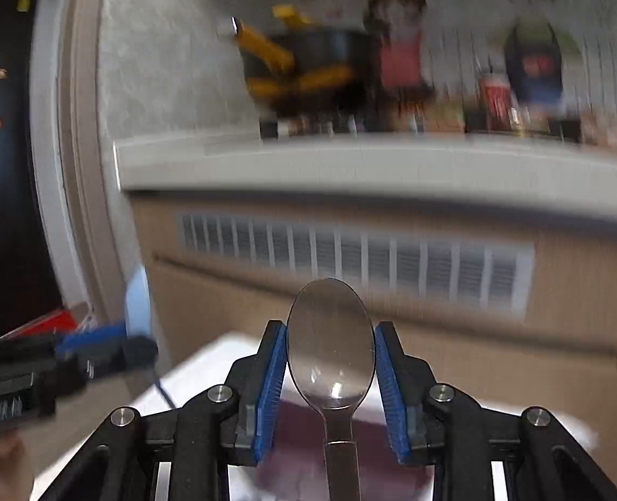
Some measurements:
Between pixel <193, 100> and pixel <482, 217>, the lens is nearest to pixel <482, 217>.
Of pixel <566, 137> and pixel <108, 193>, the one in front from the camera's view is pixel <566, 137>.
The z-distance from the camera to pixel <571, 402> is 297 mm.
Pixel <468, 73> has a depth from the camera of 705 mm.
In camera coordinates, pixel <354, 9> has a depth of 803 mm.
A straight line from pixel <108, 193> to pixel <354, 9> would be 854 mm long.
